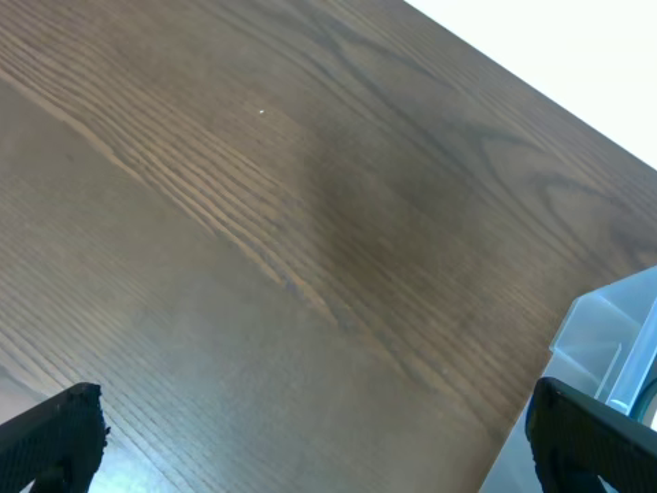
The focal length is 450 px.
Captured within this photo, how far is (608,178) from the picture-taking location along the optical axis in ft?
1.607

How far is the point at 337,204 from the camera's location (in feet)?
1.409

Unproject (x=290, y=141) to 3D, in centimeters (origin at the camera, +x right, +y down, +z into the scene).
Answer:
(-3.8, -10.4, 44.0)

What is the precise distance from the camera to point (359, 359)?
1.289ft

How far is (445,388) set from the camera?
1.309 ft

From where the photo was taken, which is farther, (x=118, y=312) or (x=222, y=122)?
(x=222, y=122)

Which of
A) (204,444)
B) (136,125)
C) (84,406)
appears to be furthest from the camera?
(136,125)

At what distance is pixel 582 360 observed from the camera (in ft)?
1.274

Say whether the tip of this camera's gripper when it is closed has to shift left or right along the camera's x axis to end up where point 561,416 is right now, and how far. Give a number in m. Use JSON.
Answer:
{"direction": "right", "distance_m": 0.047}

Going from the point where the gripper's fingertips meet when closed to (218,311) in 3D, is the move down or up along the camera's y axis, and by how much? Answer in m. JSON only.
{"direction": "down", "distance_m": 0.023}

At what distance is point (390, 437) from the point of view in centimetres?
38.0

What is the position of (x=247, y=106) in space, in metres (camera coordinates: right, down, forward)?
(-0.082, -0.141, 0.443)

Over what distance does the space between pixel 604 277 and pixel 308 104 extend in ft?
1.131

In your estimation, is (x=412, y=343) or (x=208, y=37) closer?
(x=412, y=343)

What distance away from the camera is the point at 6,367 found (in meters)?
0.344

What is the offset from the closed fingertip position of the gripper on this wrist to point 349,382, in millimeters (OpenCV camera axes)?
(24, 84, 291)

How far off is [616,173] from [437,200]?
21.2cm

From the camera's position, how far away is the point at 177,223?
398 mm

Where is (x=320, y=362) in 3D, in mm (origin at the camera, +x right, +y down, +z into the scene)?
(-7, 101, 387)

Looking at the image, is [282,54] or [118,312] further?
[282,54]

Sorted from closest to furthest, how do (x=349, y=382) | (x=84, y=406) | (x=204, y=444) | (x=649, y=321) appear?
(x=84, y=406) → (x=649, y=321) → (x=204, y=444) → (x=349, y=382)

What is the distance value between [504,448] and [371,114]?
33.9 centimetres

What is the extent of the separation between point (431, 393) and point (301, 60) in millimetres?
354

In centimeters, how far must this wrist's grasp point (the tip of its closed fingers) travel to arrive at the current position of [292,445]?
30.1

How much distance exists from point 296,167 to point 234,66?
129mm

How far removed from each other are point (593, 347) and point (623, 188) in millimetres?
198

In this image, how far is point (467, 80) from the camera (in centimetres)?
49.6
